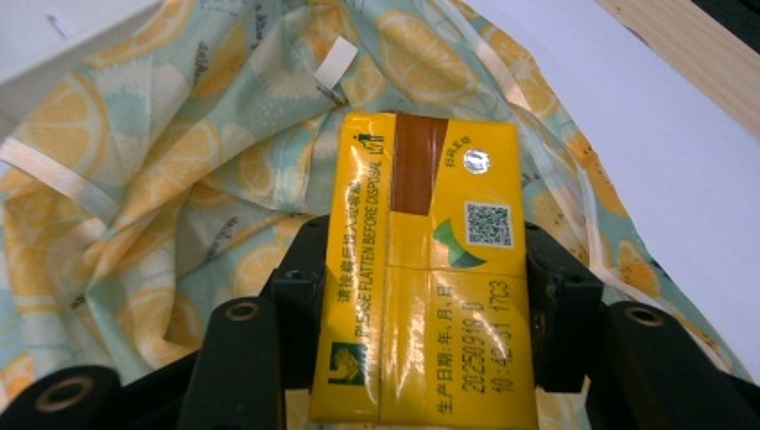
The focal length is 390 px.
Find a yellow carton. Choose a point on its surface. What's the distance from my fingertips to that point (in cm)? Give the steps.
Where the fingertips would meet: pixel (410, 245), depth ≈ 11.2 cm
Yellow carton: pixel (413, 323), depth ≈ 7.4 cm
Ahead = object depth − fingertip depth = 7.4 − 11.2 = -3.8 cm
Right of the fingertips ≈ -0.2 cm
Down from the fingertips ≈ 1.2 cm
Distance = √(ahead² + right² + down²) = √((-3.8)² + (-0.2)² + 1.2²) = 4.0 cm
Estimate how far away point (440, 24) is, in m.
0.170
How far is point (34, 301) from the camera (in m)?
0.114
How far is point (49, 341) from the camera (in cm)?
11.1
